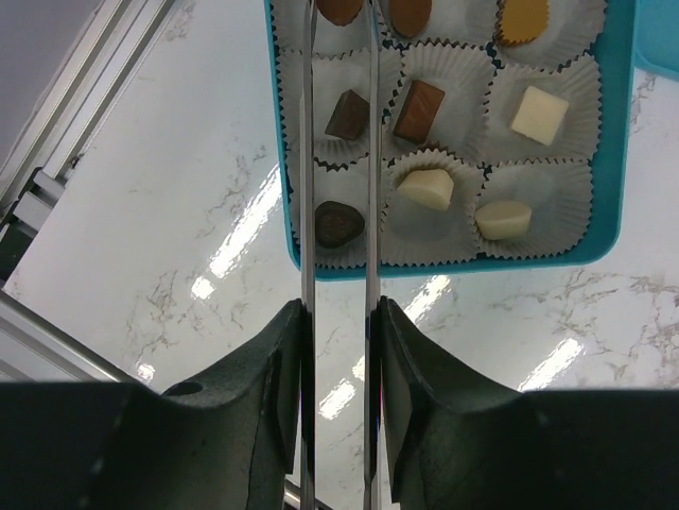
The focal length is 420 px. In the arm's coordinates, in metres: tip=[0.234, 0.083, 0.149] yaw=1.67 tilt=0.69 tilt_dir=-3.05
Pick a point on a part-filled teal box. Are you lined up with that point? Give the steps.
Part-filled teal box: pixel (621, 129)
Going straight down, the gripper lands at: (342, 249)
Offset right in the picture ≈ 0.150 m
Offset up in the picture ≈ 0.071 m
Picture right, in the arm's axes = (cos(yaw), sin(yaw)) = (cos(1.67), sin(1.67)) = (-0.099, 0.995)
Picture up, in the arm's axes = (-sin(yaw), cos(yaw)) = (-0.995, -0.099)
Move = offset right × picture right + offset up × picture up = 0.150 × (-0.099, 0.995) + 0.071 × (-0.995, -0.099) = (-0.085, 0.142) m
New position = tip + move = (0.234, 0.083) + (-0.085, 0.142) = (0.149, 0.225) m
Distance to move = √((-0.085)² + 0.142²) = 0.165 m
Lined up (within 0.02 m)? 0.165 ≥ 0.02, so no
